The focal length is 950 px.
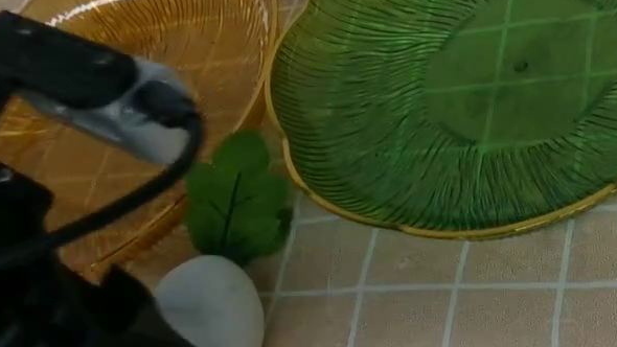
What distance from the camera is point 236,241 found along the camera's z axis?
49.2 cm

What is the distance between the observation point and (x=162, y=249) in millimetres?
527

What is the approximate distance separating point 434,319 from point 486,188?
0.069 meters

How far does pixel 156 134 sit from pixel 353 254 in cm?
12.8

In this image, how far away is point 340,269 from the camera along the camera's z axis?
462 mm

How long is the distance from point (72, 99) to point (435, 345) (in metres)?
0.180

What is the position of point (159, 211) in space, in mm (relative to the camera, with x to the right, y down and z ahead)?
(-77, 20, 515)

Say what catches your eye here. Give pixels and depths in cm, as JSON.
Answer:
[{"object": "green plate", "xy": [505, 46], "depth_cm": 49.0}]

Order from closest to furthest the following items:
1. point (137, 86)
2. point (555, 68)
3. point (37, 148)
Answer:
point (137, 86)
point (555, 68)
point (37, 148)

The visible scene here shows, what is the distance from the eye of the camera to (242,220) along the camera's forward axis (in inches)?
19.44

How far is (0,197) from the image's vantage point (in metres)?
0.341

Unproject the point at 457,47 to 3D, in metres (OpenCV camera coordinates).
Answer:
(0.079, -0.068, 0.505)

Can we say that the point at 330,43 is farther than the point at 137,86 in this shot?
Yes

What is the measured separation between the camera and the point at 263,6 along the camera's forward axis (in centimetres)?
56.1

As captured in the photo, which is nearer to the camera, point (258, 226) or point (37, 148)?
point (258, 226)

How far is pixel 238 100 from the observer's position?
55.8cm

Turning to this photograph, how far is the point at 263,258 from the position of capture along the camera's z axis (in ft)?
1.611

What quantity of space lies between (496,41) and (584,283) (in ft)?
0.517
